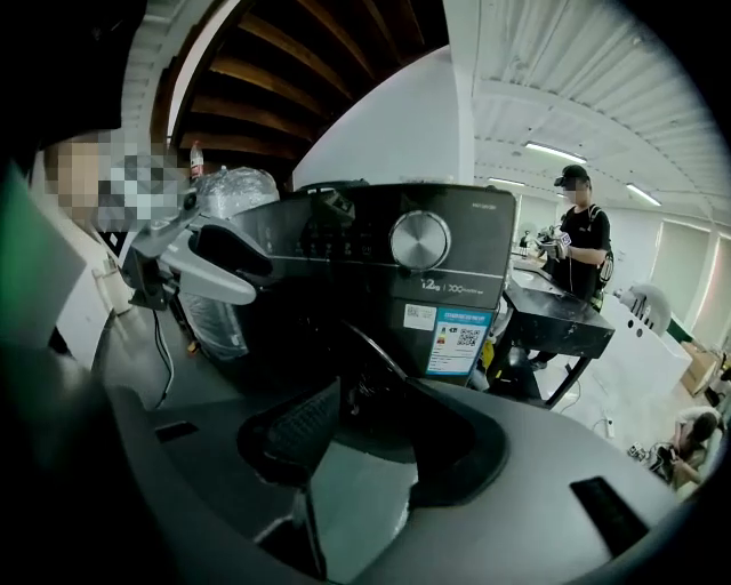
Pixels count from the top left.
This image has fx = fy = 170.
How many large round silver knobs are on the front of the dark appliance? There is one large round silver knob.
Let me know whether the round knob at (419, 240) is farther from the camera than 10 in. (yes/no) No.
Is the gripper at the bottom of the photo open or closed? The gripper is open.
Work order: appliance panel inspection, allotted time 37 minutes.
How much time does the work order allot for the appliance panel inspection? The work order allots 37 minutes.
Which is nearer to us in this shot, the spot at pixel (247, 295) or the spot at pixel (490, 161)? spot at pixel (247, 295)
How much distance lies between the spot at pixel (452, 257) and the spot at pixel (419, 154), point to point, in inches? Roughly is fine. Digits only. 61
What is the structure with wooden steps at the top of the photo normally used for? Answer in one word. Climbing
